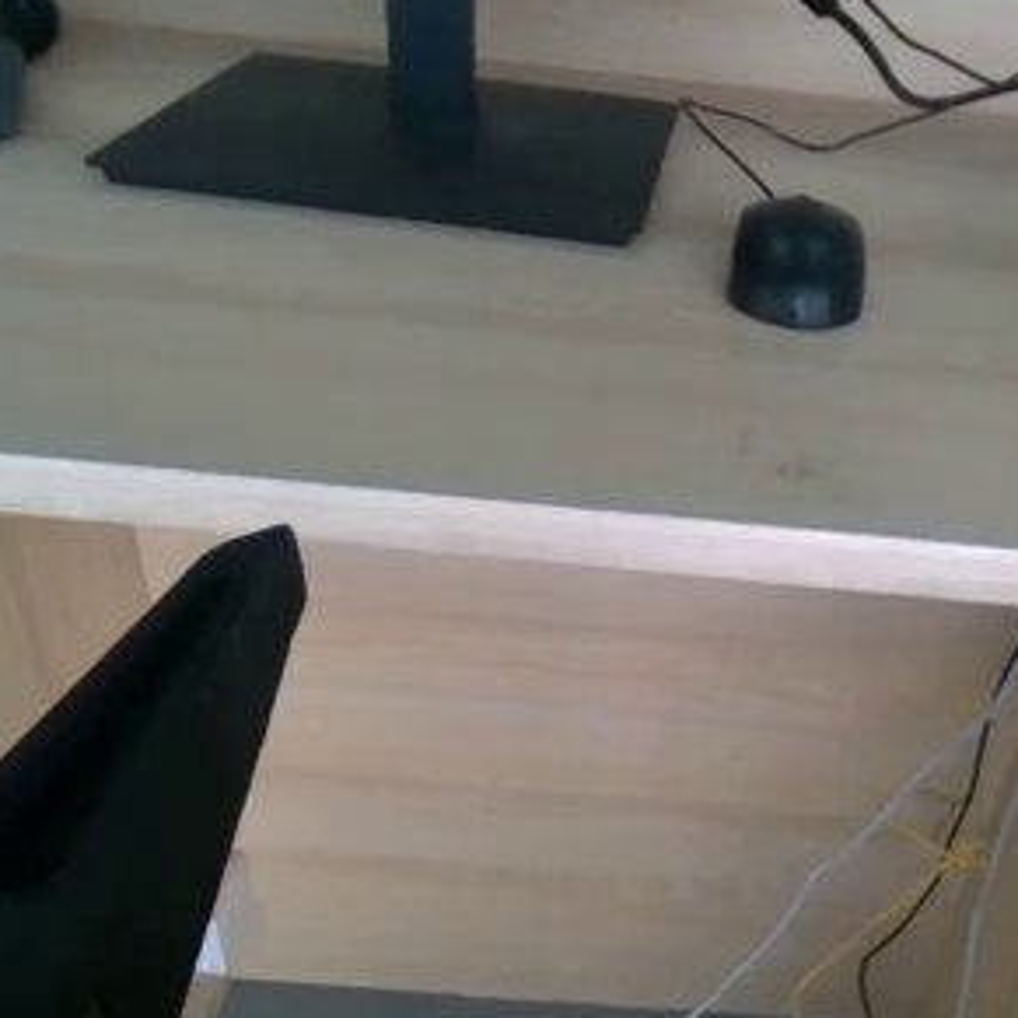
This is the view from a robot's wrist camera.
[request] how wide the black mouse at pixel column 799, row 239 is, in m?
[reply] 0.050 m.
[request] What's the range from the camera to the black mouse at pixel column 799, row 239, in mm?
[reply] 428 mm.
